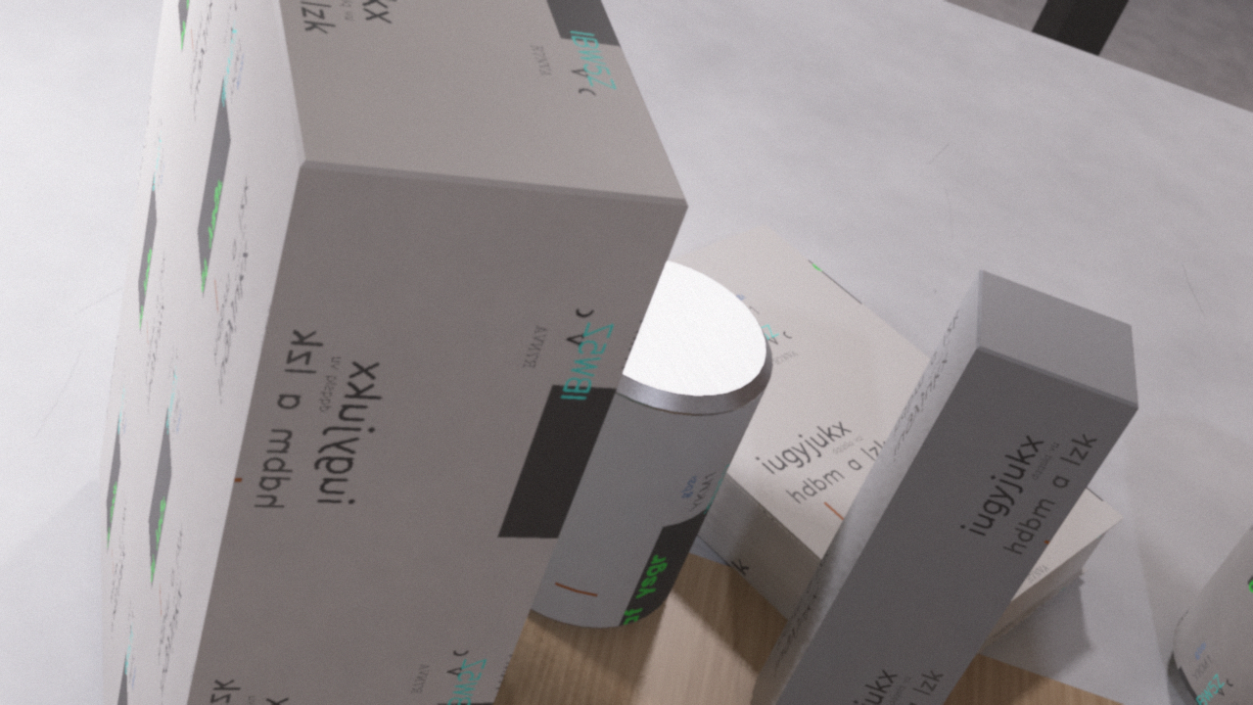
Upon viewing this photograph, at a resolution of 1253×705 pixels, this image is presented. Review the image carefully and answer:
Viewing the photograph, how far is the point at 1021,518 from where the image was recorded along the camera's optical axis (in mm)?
461

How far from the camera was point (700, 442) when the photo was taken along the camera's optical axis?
0.51 metres

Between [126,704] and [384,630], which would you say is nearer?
[384,630]

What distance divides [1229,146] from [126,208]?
2.206 feet

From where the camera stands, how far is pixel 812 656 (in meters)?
0.51

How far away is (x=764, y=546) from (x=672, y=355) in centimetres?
11.4

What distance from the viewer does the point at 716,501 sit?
60.9cm

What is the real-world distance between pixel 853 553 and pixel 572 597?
4.27 inches

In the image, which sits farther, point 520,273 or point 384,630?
point 384,630

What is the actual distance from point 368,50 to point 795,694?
0.31 m

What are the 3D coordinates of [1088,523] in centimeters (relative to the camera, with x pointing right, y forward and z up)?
(17.7, 64.2, -6.6)

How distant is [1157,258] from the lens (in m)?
0.89

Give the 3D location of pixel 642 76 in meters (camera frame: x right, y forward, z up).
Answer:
(0.008, 0.872, 0.144)

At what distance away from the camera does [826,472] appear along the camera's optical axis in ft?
2.03

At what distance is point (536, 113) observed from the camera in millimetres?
273

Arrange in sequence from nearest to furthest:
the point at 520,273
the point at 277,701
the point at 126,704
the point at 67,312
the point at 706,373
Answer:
the point at 520,273, the point at 277,701, the point at 126,704, the point at 706,373, the point at 67,312

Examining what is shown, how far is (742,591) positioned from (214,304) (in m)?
0.32

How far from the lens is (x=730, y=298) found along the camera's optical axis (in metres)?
0.55

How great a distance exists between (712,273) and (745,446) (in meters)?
0.10

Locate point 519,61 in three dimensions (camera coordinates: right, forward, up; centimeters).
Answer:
(-1.8, 28.4, 4.9)

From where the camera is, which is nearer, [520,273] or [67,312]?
[520,273]

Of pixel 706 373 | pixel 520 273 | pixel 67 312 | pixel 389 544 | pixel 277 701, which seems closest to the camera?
pixel 520 273

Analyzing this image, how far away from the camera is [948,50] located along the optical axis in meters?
1.00
